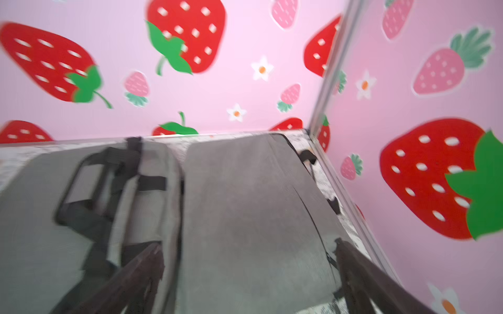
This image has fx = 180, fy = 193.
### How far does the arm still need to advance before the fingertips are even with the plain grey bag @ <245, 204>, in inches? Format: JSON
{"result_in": 8.2}

